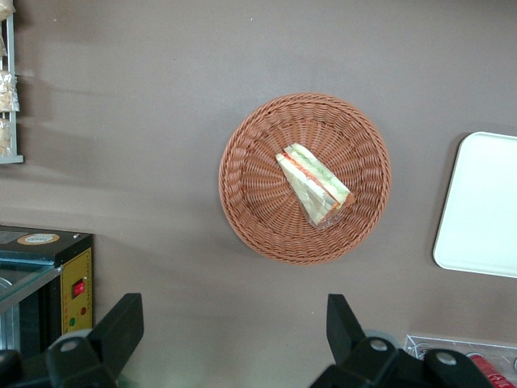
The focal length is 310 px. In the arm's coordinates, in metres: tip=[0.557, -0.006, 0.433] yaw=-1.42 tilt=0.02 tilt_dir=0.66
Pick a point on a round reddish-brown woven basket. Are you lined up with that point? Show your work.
Round reddish-brown woven basket: pixel (261, 205)
Going straight down, the gripper lands at: (255, 192)
Offset right in the image ≈ 0.011 m
Offset up in the image ≈ -0.024 m
Image right, in the arm's axes = (cos(yaw), sin(yaw)) = (cos(-1.42), sin(-1.42)) = (0.150, -0.989)
Image up, in the arm's axes = (-sin(yaw), cos(yaw)) = (0.989, 0.150)
Move = offset right × image right + offset up × image up = 0.011 × (0.150, -0.989) + (-0.024) × (0.989, 0.150) = (-0.022, -0.014) m
Goal = tip + move = (0.557, -0.006) + (-0.022, -0.014) = (0.535, -0.020) m
Length of the move = √((-0.022)² + (-0.014)²) = 0.026 m
Lined up (within 0.02 m)? 0.026 ≥ 0.02, so no
